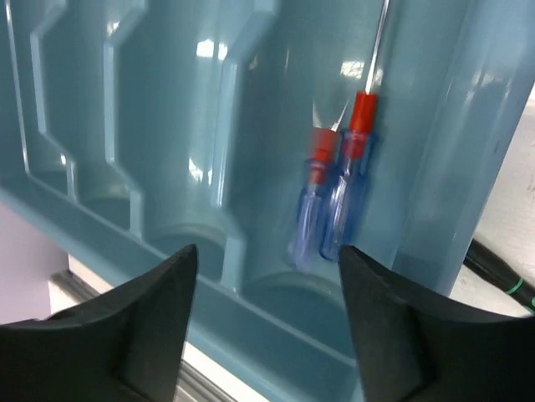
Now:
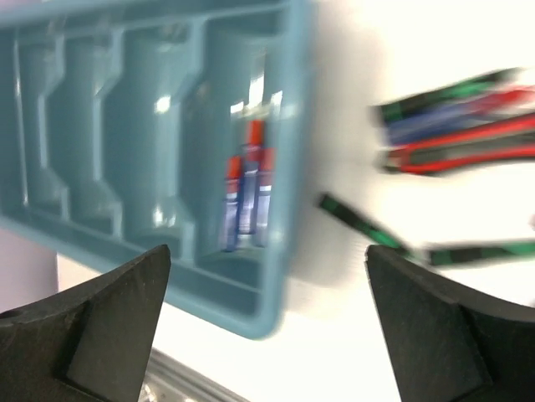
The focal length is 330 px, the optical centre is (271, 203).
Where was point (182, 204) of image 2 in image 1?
[229, 216]
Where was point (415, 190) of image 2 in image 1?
out of view
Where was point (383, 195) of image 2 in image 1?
out of view
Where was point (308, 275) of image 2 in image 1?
hidden
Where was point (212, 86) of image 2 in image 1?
[290, 33]
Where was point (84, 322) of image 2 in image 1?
on the gripper
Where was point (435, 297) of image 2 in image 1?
on the gripper
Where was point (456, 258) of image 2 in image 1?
out of view
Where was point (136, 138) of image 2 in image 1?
[165, 103]
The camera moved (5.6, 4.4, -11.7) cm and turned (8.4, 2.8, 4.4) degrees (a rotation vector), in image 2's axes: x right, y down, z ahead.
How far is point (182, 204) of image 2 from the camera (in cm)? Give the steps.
Match in image 1: (229, 216)
Lens distortion: small
Corrected for the turn = (229, 216) rotated by (-8.4, -2.8, -4.4) degrees = (215, 269)
Parallax in y = 269 - 204 = 65 px
Pixels from centre = 269 - 203 = 66 px
Depth = (focal length * move down - pixels from centre * move ahead) / parallax = (330 * 4.4 - 66 * (-11.7)) / 65 = (1452 - (-772.2)) / 65 = 2224.2 / 65 = 34.2 cm
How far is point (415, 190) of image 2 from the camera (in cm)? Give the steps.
Match in image 1: out of view, so can't triangulate
Depth ≈ 28.2 cm
